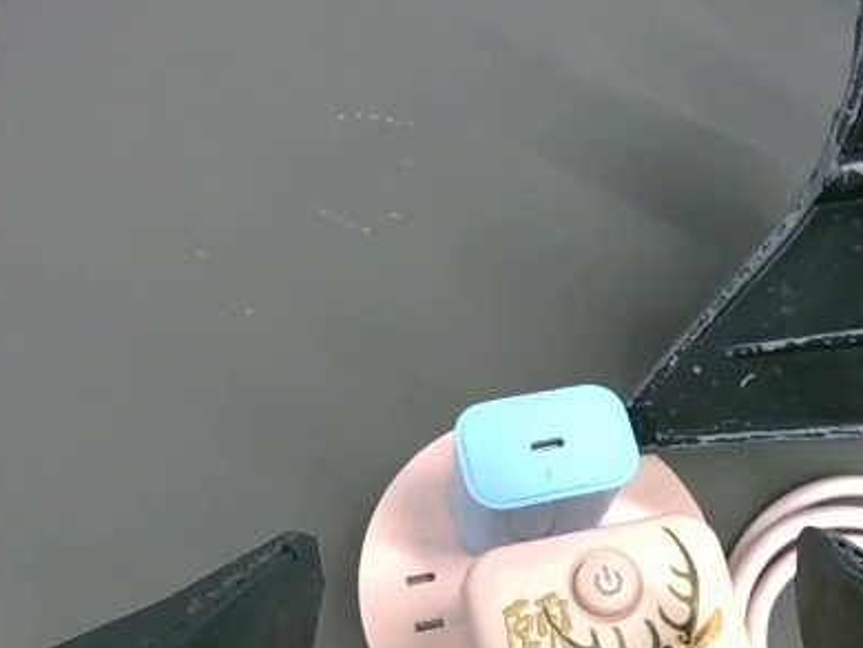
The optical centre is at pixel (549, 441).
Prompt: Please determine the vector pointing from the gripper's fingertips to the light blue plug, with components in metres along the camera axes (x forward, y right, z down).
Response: (0.047, -0.002, -0.015)

